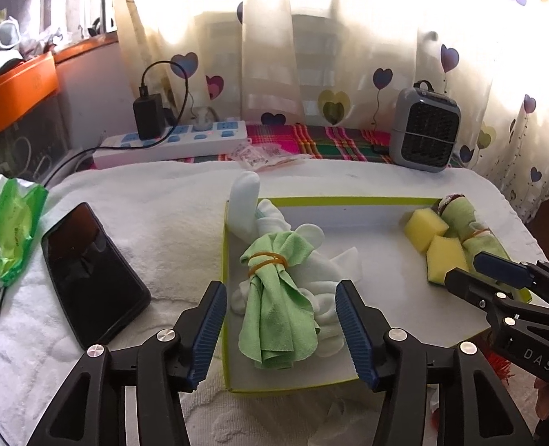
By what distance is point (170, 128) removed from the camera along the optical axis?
0.373m

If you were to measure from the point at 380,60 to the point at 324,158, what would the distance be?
22.0 centimetres

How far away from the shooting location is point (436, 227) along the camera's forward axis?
0.202 metres

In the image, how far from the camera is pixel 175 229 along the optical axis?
22.5 centimetres

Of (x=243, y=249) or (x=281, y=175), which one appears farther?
(x=281, y=175)

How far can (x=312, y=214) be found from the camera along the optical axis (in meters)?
0.225

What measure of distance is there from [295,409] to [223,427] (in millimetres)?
47

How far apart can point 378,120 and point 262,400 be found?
1.639 feet

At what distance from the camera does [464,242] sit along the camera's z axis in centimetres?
19.7

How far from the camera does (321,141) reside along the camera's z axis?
1.345 ft

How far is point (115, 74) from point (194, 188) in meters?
0.307

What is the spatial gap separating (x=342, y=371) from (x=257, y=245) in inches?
4.02

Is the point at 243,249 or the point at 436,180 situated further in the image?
the point at 436,180

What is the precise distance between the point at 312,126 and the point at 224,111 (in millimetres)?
167

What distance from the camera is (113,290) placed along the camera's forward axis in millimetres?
162

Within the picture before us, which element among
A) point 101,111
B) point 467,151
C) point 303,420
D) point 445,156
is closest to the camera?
point 303,420

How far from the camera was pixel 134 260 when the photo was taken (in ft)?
0.629

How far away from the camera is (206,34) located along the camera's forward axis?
320mm

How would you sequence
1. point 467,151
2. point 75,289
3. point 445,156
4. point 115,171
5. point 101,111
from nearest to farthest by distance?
point 75,289 → point 115,171 → point 445,156 → point 101,111 → point 467,151

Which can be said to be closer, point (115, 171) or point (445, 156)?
point (115, 171)

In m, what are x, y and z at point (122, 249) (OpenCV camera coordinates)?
(-0.138, 0.025, 0.198)

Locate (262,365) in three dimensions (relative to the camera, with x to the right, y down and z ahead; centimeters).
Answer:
(-0.6, 6.9, 10.9)

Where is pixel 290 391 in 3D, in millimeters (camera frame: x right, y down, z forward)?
(8, 94, 117)
